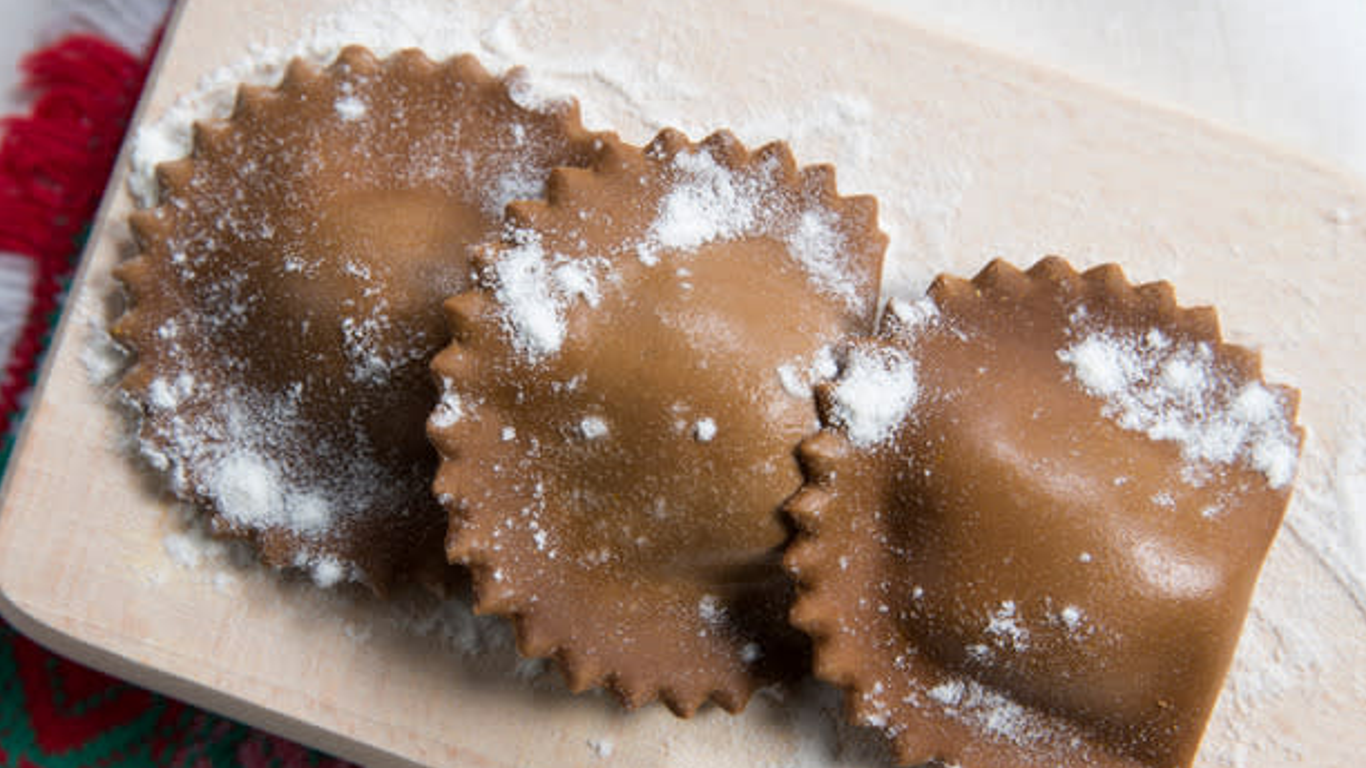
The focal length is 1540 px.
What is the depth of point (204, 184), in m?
0.182
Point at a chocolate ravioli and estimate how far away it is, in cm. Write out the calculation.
Position in the image: (648, 411)
Opposite edges: (585, 688), (715, 135)
Apparent size = sqrt((715 - 585)^2 + (688 - 135)^2) = 568 px
True size: about 6.2 cm
Depth = focal length * true size / apparent size = 1540 * 6.2 / 568 = 16.8 cm
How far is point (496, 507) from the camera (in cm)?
16.6
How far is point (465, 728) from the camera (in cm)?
18.5
